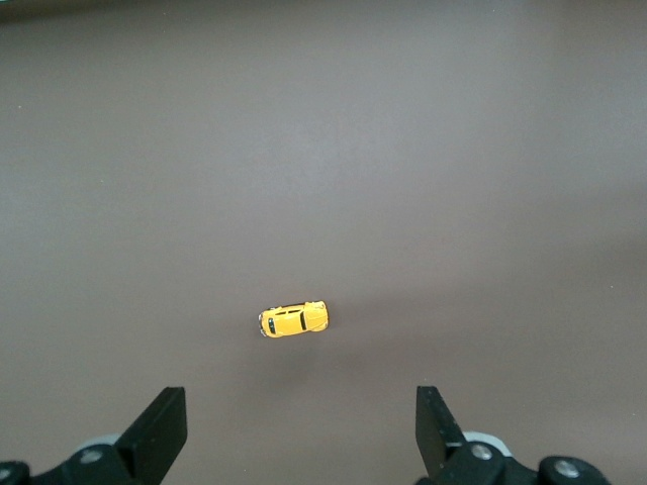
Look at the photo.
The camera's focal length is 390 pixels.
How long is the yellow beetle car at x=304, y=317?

11.1cm

